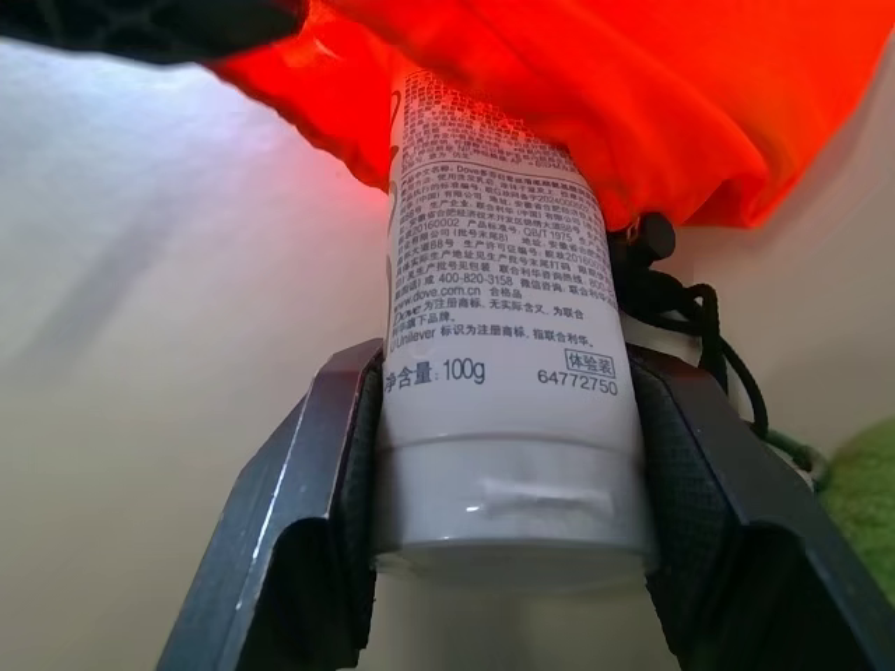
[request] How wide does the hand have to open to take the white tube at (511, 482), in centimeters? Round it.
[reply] 3 cm
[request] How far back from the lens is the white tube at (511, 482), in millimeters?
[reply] 65 mm
